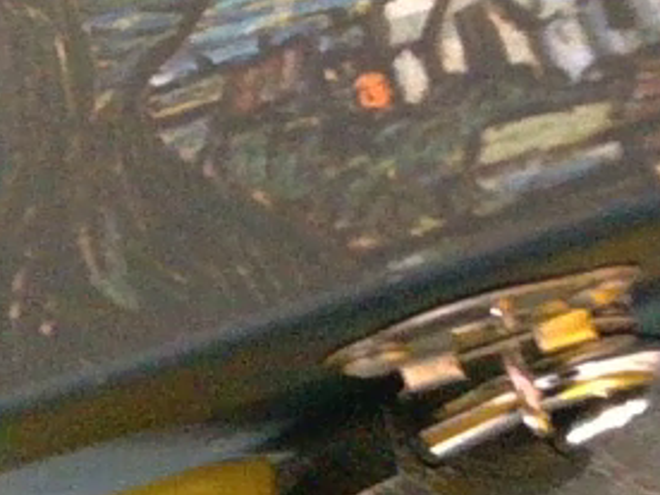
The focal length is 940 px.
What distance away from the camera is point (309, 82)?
0.063 m

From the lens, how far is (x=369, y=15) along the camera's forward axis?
0.062m

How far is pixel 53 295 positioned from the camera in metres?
0.065

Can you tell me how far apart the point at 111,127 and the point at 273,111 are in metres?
0.012

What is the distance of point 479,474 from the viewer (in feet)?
0.410

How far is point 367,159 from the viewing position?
0.061m

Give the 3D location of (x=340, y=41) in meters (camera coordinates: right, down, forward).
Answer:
(0.001, -0.014, 0.063)

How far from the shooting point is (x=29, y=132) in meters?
0.068

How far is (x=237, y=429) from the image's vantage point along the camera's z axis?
0.290ft

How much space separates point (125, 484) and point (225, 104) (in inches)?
2.06

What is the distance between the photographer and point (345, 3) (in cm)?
6.3

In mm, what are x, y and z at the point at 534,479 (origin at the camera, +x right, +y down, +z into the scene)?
(27, 30, 122)

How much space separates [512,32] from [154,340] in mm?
30

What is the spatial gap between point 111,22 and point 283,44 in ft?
0.044
